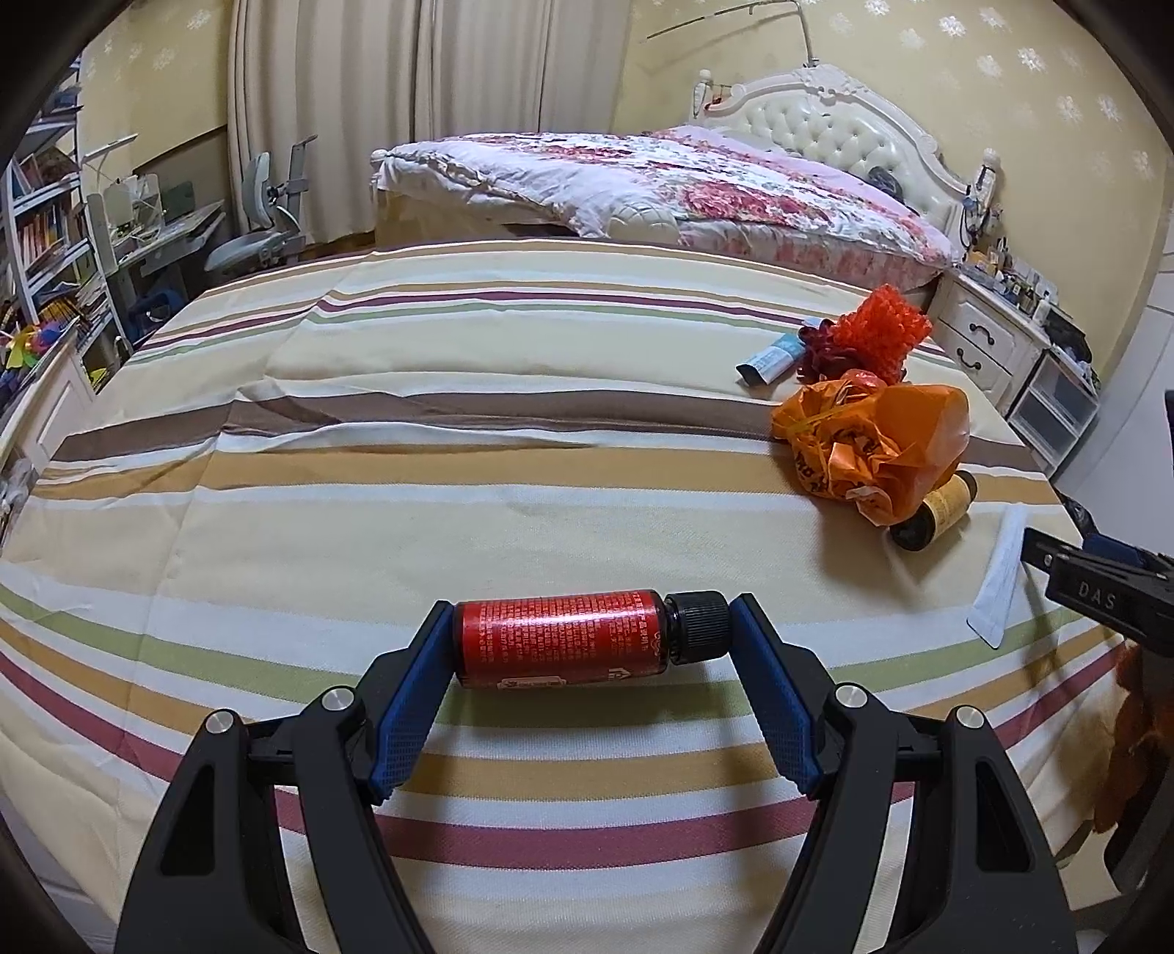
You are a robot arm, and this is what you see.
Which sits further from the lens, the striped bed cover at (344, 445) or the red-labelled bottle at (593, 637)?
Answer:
the striped bed cover
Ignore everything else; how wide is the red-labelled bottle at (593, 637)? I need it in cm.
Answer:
2.2 centimetres
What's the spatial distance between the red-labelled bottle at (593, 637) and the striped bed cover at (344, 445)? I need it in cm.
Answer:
13.9 centimetres
